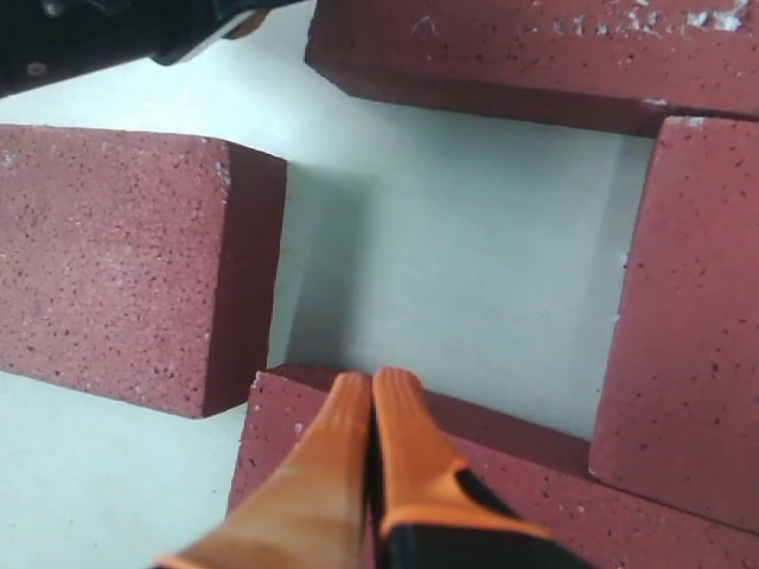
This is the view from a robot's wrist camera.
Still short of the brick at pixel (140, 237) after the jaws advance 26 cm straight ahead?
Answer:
No.
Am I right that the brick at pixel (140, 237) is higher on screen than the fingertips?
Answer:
Yes.
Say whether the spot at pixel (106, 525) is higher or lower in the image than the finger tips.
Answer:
Lower.
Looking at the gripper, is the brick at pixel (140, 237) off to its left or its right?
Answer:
Left.
